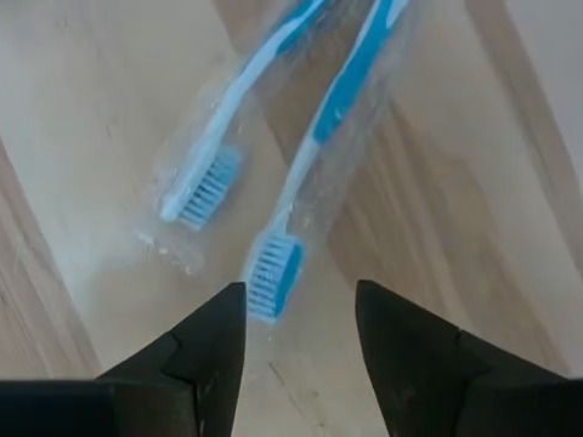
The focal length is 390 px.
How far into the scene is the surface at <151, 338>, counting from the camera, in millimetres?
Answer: Roughly 132 mm from the viewpoint.
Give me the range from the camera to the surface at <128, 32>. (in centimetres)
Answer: The camera is 13.5 cm from the surface at <128, 32>.
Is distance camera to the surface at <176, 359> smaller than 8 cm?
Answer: yes
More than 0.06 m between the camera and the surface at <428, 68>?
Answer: yes
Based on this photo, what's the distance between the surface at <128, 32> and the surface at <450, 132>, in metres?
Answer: I'd say 0.123 m.
